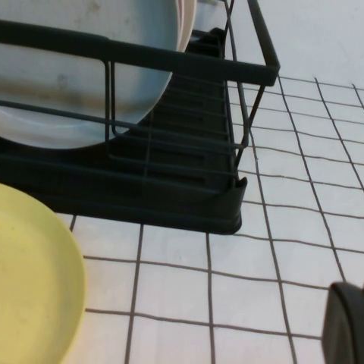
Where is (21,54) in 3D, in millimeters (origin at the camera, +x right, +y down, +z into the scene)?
(-112, -90, 322)

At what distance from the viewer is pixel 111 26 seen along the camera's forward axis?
0.314 m

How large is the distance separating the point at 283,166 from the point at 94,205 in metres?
0.193

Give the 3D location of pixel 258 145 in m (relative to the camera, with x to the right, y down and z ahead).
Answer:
(0.076, -0.037, 0.458)

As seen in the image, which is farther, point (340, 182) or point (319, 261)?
point (340, 182)

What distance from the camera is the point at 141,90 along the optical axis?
13.14 inches

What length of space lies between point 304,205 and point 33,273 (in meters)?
0.233

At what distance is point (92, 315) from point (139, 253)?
0.060m

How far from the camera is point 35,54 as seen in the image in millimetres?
323

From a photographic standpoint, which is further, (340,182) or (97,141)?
(340,182)

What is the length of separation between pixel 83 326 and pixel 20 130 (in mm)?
157

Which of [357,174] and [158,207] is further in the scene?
[357,174]

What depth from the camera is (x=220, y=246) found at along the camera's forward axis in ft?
1.138

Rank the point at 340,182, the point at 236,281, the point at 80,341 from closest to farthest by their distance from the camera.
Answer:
1. the point at 80,341
2. the point at 236,281
3. the point at 340,182

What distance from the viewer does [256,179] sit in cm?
41.7

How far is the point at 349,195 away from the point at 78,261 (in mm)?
260

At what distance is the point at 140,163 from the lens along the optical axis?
1.207ft

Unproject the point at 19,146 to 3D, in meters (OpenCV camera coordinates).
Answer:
(-0.127, -0.028, 0.358)

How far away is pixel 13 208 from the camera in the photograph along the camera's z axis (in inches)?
12.56

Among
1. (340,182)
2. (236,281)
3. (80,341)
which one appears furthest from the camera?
(340,182)

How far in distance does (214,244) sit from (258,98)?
116mm

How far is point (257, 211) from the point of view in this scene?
38.5cm

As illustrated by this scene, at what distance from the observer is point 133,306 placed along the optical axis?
29.4 cm
